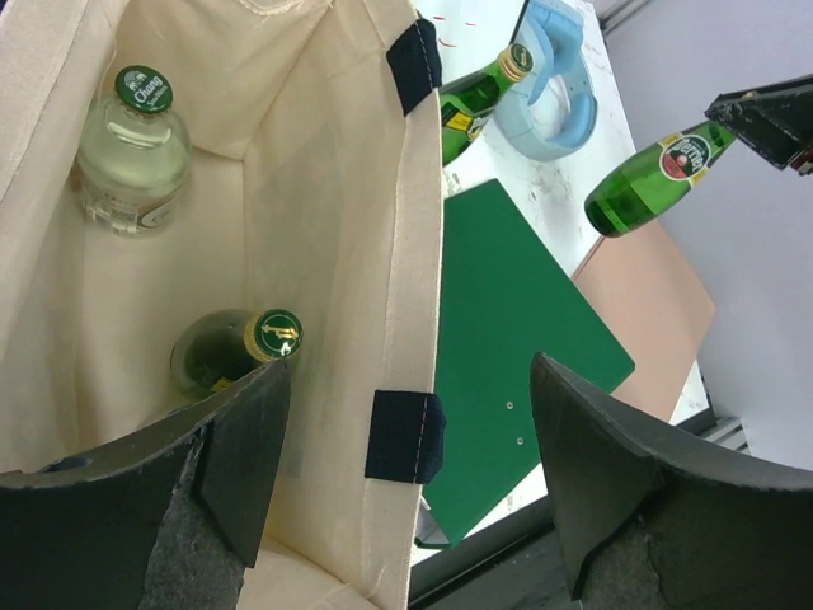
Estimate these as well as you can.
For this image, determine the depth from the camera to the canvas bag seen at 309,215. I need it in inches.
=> 14.1 in
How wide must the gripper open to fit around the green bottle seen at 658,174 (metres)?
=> 0.061 m
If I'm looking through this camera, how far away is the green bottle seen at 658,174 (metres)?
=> 0.483 m
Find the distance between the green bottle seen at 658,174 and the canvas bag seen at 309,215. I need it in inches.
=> 13.5 in
